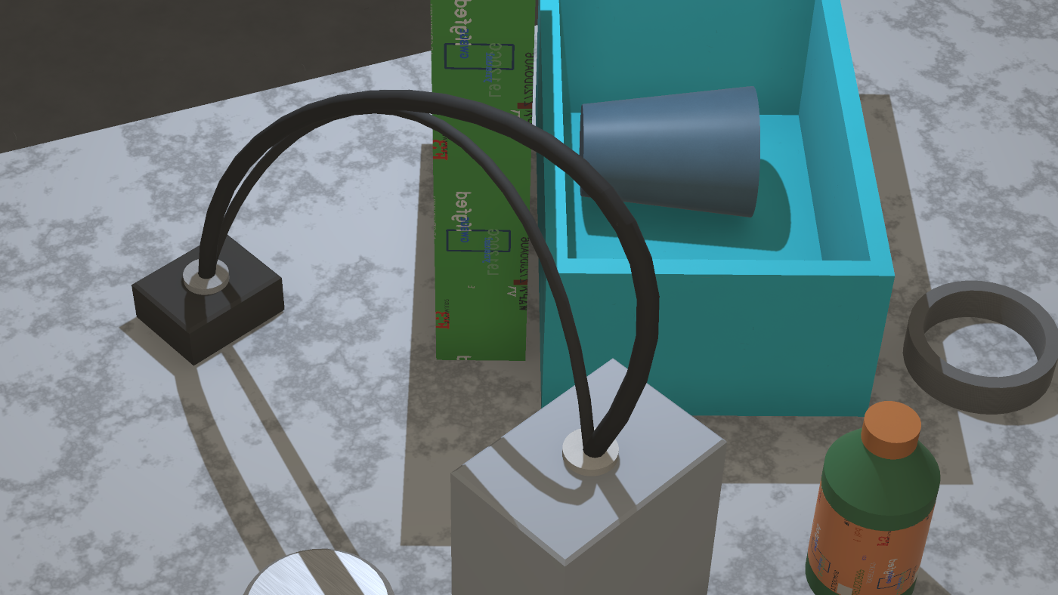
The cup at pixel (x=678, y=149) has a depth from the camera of 1.33 meters.
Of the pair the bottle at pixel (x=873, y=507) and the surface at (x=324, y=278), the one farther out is the surface at (x=324, y=278).
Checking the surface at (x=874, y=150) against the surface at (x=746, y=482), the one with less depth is the surface at (x=746, y=482).
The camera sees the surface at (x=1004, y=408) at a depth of 1.26 meters.
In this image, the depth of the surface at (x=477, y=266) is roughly 1.23 meters.
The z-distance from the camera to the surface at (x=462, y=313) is 1.26 meters.
